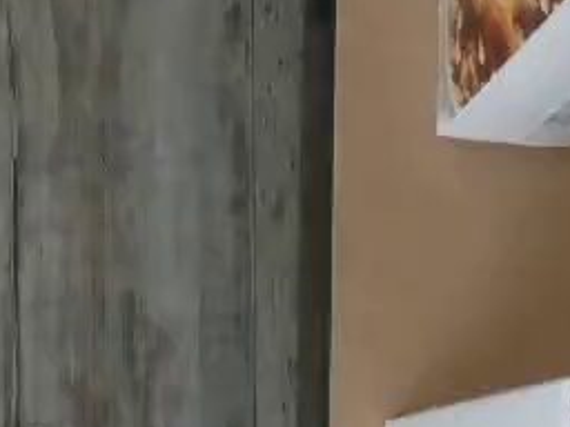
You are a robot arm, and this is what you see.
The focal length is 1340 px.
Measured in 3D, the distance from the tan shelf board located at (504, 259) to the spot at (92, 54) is 0.174 meters.
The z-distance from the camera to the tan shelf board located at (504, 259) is 0.422 meters.
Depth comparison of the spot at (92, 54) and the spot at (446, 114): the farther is the spot at (92, 54).
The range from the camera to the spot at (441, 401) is 0.412 meters.
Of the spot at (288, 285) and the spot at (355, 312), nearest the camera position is the spot at (355, 312).
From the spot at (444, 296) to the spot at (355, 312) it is 0.028 meters.
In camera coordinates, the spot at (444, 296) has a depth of 0.418 meters.
